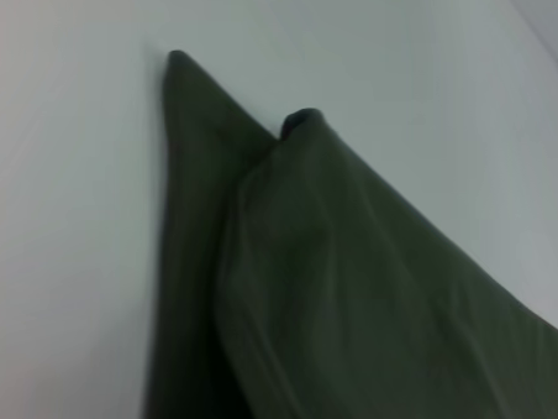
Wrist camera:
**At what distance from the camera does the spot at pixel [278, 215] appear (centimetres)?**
29.7 centimetres

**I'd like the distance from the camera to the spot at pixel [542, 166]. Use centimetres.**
76.6 centimetres

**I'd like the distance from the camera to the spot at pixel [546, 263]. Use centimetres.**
61.5 centimetres

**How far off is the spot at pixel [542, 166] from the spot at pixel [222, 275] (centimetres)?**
58.7 centimetres

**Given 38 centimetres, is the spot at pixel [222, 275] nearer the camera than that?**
Yes

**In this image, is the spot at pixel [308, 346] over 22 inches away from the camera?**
No

